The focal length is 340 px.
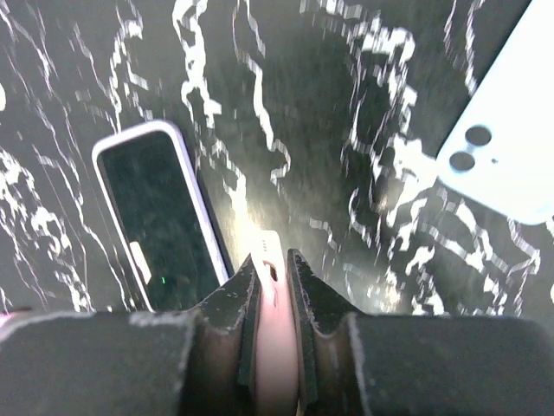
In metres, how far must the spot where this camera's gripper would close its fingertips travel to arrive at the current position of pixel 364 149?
0.12

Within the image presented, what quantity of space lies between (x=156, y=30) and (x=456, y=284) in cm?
28.1

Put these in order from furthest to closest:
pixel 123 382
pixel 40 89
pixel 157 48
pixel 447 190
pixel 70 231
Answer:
pixel 70 231 → pixel 40 89 → pixel 157 48 → pixel 447 190 → pixel 123 382

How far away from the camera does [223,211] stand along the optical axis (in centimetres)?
26.3

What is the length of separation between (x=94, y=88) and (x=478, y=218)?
0.981 ft

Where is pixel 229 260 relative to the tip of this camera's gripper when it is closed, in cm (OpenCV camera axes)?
(-3.9, 2.0, 12.2)

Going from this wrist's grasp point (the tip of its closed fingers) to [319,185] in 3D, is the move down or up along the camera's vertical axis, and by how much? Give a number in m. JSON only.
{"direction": "up", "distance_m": 0.038}

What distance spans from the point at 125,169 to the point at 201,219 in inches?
2.84

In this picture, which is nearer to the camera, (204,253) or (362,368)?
(362,368)

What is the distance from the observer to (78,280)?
12.25 inches

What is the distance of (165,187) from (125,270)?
0.10 m

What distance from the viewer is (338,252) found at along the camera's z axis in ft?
0.82

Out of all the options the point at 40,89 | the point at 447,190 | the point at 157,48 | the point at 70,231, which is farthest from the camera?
the point at 70,231

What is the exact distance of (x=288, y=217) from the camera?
0.828 ft

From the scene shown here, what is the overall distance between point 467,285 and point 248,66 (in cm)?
21.5

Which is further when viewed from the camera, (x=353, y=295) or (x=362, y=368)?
(x=353, y=295)

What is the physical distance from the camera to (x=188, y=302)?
27.4 centimetres

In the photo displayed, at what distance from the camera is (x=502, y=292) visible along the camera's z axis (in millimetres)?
230

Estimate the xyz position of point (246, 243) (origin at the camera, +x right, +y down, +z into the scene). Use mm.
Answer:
(-27, 24, 264)

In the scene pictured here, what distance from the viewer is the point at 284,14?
0.22 meters

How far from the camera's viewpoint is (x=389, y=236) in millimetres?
239

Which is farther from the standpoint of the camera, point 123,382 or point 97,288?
point 97,288

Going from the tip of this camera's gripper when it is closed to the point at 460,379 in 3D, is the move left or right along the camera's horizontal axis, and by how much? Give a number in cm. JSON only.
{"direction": "right", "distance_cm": 1.8}

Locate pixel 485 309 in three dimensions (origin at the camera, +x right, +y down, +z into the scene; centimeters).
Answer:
(14.3, 6.9, 23.5)

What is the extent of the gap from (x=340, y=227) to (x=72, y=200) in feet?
0.76

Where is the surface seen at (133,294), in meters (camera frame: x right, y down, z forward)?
(-0.131, 0.073, 0.300)

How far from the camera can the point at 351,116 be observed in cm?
22.7
